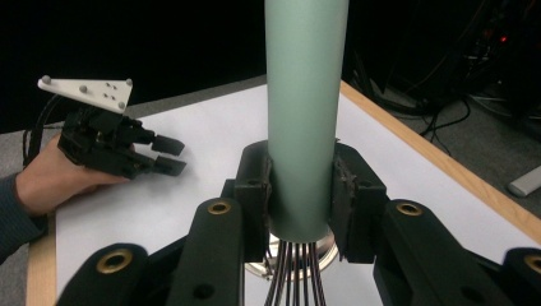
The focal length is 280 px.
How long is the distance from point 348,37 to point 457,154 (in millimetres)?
758

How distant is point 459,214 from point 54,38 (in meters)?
1.32

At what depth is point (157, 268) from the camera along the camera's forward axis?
64 millimetres

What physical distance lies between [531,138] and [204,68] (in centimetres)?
168.5

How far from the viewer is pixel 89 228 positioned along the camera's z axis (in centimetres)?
33.0

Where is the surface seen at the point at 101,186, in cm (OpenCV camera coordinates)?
(-22.7, 4.5, 37.3)

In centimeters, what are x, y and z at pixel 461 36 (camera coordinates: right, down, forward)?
(83.2, -51.0, 119.0)

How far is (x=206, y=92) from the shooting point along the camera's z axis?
1477mm

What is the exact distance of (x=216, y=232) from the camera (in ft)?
0.21

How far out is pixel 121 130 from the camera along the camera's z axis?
0.34m

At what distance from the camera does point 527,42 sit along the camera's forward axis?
4.738 ft

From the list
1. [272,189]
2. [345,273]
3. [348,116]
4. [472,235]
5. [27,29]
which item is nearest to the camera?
[272,189]

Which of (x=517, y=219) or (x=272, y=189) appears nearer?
(x=272, y=189)

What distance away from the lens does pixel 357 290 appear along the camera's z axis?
28.5 cm

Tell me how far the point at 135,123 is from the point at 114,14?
3.095 ft

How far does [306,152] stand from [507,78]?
202.5 centimetres

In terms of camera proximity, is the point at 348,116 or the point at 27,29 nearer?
the point at 348,116

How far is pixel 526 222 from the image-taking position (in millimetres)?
366

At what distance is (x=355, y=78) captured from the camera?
59.97 inches

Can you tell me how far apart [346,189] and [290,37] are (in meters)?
0.05

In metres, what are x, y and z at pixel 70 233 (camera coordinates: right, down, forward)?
(-0.234, 0.095, 0.324)

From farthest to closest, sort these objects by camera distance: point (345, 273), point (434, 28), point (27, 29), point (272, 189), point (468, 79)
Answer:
point (468, 79) → point (434, 28) → point (27, 29) → point (345, 273) → point (272, 189)

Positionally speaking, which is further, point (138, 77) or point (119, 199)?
point (138, 77)
